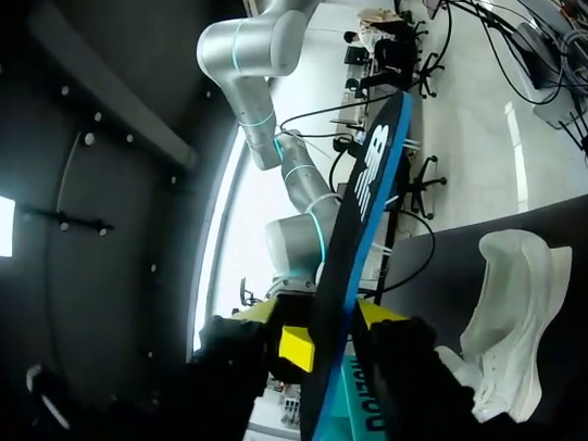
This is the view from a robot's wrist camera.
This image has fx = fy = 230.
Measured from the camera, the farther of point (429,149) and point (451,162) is point (429,149).
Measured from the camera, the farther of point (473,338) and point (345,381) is point (345,381).
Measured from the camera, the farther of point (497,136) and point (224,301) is point (224,301).
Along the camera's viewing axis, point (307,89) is 3.67 metres out.
